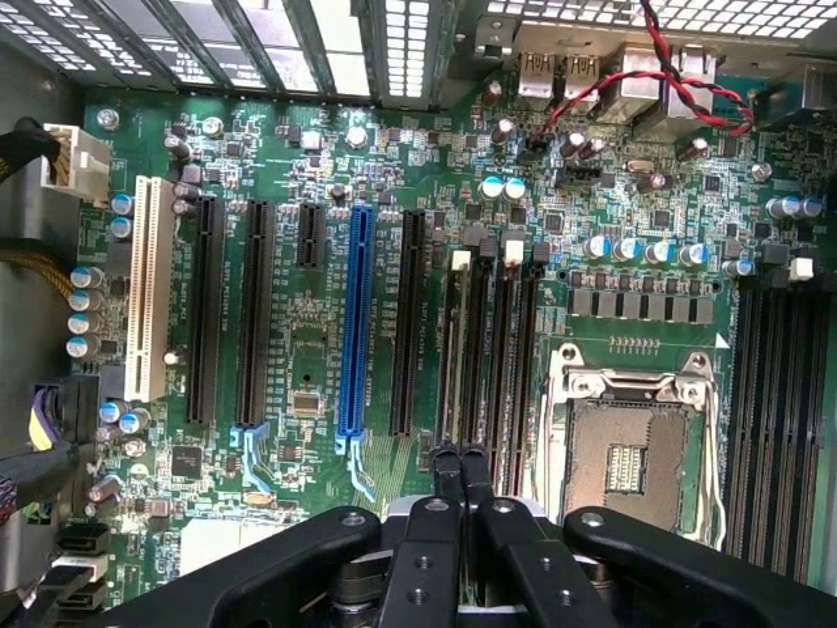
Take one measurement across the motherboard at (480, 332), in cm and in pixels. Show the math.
Real span ≈ 27.2 cm
Endpoints: (72, 348), (740, 322)
Apparent span = √((740 - 72)² + (348 - 322)²) = 669 px
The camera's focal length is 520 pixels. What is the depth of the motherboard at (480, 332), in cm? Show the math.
Distance from the camera = focal length × real span / apparent span = 520 × 27.2 / 669 = 21.1 cm
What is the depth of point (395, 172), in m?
0.210
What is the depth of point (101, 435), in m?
0.196
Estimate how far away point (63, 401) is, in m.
0.184
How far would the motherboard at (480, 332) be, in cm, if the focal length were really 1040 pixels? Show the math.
Distance from the camera = focal length × real span / apparent span = 1040 × 27.2 / 669 = 42.3 cm
